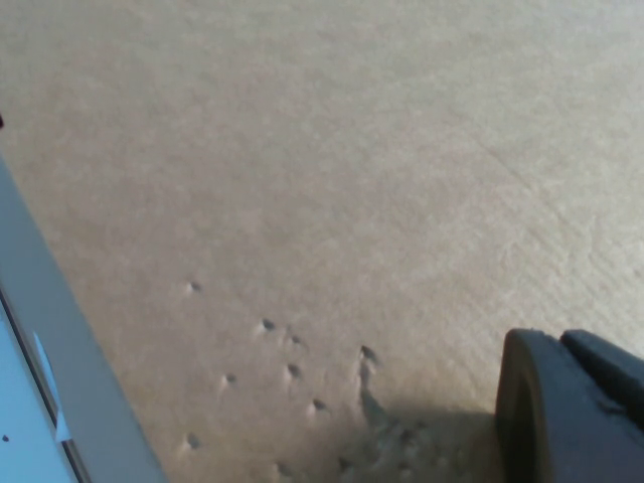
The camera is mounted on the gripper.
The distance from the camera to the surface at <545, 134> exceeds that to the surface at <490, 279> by 4 centimetres.
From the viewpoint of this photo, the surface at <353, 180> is 16 centimetres away.
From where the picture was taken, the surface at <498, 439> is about 12 centimetres away.
